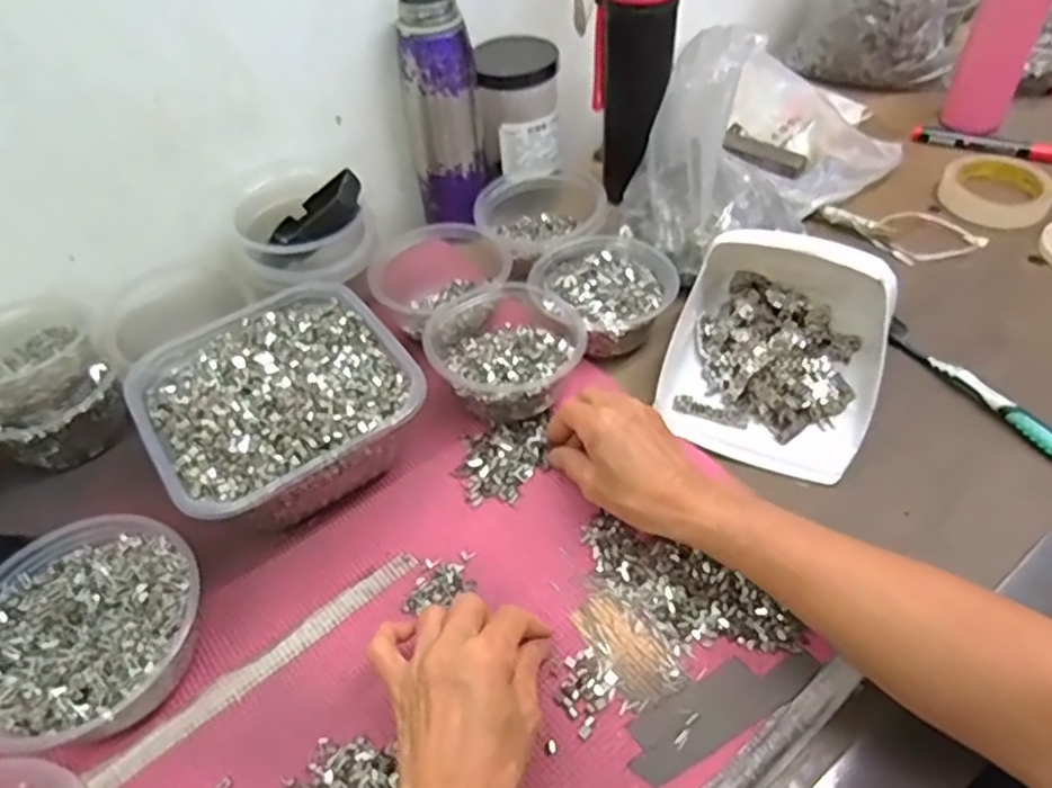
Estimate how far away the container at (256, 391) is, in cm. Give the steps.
Edges: (158, 474), (407, 349)
True size: about 20.1 cm
Size in pixels = sqrt((407 - 158)^2 + (474 - 349)^2) = 279 px
Focal length: about 730 px
Depth = focal length * true size / size in pixels = 730 * 20.1 / 279 = 52.6 cm
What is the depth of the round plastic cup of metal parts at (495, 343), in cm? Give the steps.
Edges: (422, 346), (586, 346)
True size: about 12.7 cm
Size in pixels = 586 - 422 = 164 px
Depth = focal length * true size / size in pixels = 730 * 12.7 / 164 = 56.5 cm
